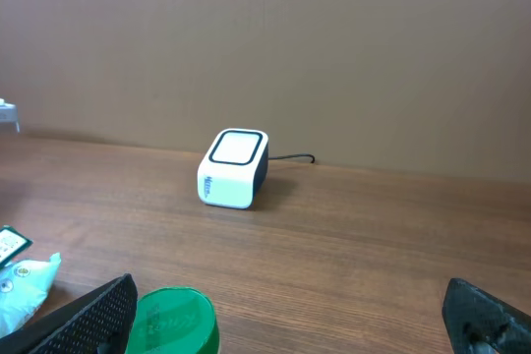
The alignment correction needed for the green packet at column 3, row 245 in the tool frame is 27.9 cm left and 11.7 cm down.
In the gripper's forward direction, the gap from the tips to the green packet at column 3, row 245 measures 17.7 cm.
